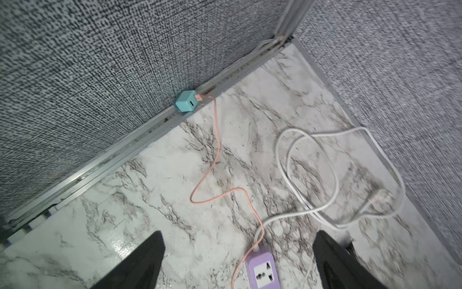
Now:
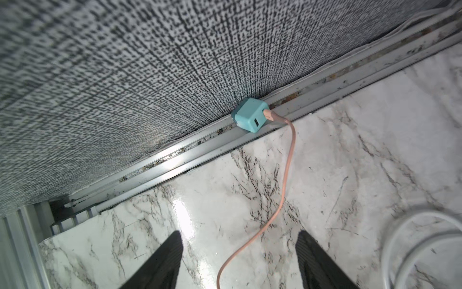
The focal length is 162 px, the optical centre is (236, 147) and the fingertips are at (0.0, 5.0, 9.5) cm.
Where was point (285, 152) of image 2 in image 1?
[214, 116]
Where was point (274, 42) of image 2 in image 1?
[191, 51]
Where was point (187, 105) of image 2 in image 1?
[142, 93]
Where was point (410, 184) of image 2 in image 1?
[278, 119]
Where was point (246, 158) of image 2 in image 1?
[190, 125]
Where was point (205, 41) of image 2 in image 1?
[157, 47]
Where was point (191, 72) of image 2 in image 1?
[148, 66]
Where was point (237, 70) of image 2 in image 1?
[174, 67]
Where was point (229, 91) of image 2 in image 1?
[169, 84]
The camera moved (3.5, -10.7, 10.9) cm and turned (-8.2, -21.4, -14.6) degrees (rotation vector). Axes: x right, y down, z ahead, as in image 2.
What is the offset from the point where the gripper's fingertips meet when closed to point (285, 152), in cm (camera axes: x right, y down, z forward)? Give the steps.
Match in image 1: (214, 116)
Lens distortion: small, but non-square pixels can throw off triangulation
Estimated depth ~ 21.1 cm
Right of the camera = (x - centre x) * depth / focal length = (285 - 236) * 21.1 / 162 = 6.4 cm
Down from the camera = (y - centre y) * depth / focal length = (152 - 147) * 21.1 / 162 = 0.7 cm
From the fingertips = (right, down, depth) - fingertips = (6.4, 0.7, 21.1) - (0.0, 5.0, 9.5) = (6.4, -4.3, 11.6) cm
If I closed now, would that point be between the fingertips? no
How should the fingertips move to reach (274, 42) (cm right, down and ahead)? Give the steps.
Match in image 1: (191, 51)
Lens distortion: small, but non-square pixels can throw off triangulation
Estimated depth ~ 14.7 cm
Right of the camera ~ 3.5 cm
Down from the camera ~ -8.9 cm
From the fingertips = (right, down, depth) - fingertips = (3.5, -8.9, 14.7) - (0.0, 5.0, 9.5) = (3.5, -13.9, 5.2) cm
If I closed now, would that point be between the fingertips? no
